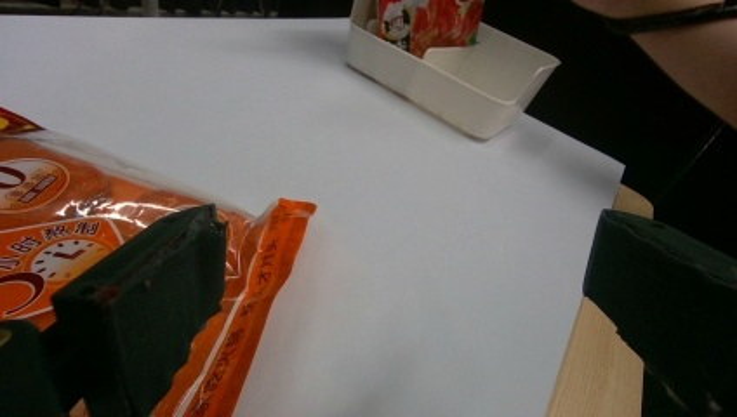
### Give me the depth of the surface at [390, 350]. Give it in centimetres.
about 18.8 centimetres

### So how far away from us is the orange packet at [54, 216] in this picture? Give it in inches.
about 6.4 inches

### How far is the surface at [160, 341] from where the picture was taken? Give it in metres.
about 0.064 metres

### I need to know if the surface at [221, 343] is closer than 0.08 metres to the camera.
no

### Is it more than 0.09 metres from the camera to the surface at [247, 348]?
yes

